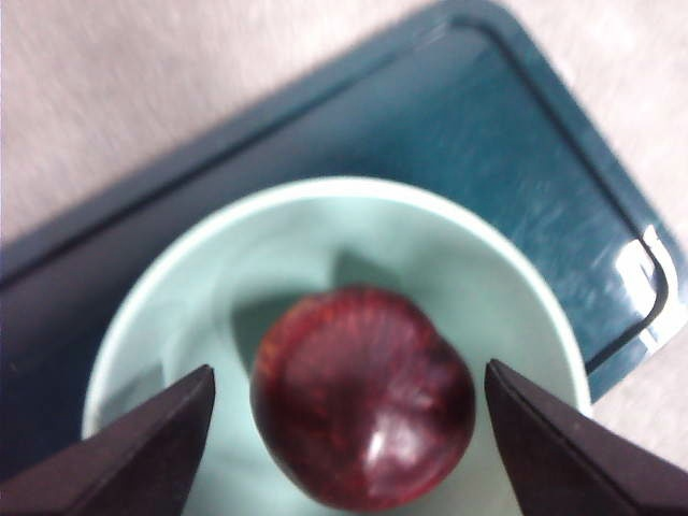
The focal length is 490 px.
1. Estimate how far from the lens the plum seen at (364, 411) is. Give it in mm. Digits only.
112
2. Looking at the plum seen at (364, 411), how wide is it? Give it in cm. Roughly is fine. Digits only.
5
